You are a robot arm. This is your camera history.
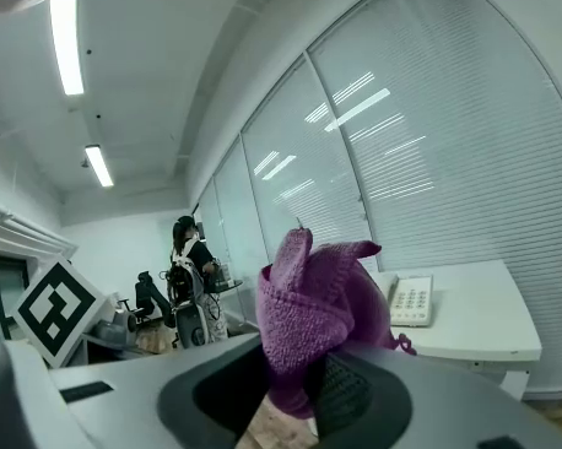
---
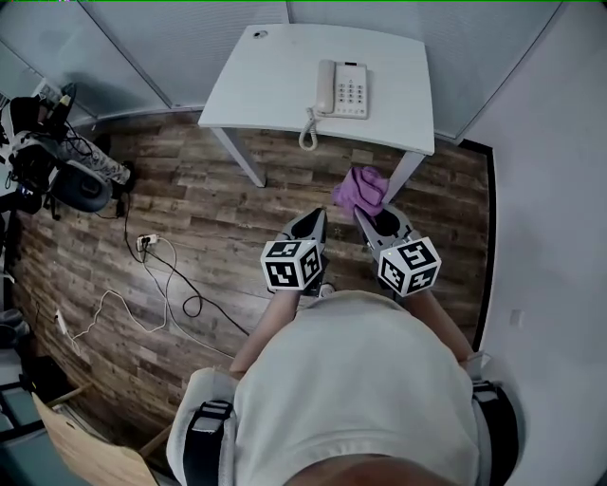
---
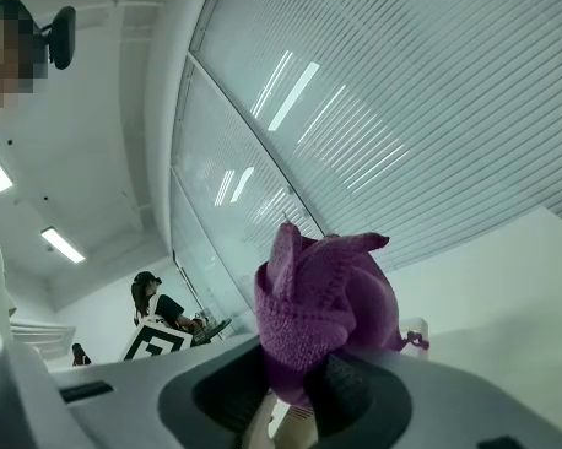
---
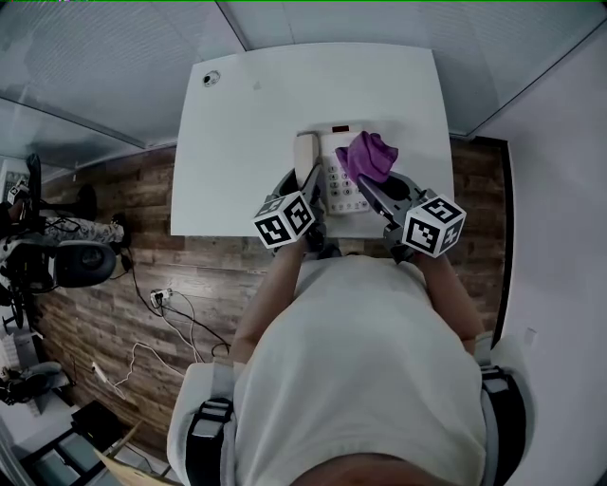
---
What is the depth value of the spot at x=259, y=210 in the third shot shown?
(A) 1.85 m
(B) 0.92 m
(B)
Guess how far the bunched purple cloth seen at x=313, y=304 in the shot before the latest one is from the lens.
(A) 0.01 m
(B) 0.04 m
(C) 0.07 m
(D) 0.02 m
(C)
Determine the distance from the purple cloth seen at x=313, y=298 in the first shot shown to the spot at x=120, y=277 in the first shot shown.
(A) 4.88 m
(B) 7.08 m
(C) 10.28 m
(A)
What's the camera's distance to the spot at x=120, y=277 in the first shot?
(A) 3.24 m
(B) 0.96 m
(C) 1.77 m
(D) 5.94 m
(A)
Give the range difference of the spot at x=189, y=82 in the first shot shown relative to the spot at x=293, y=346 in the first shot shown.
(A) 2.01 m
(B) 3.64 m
(A)
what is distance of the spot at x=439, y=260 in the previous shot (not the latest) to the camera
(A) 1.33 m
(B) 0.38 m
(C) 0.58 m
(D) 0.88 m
(B)
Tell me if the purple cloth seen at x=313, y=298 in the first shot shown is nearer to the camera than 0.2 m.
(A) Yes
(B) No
(A)
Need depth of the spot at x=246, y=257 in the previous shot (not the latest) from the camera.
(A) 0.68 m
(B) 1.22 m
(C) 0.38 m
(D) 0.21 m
(B)
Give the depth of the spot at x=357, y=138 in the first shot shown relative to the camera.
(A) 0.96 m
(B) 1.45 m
(A)
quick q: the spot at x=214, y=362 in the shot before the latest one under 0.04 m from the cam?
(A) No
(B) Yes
(A)
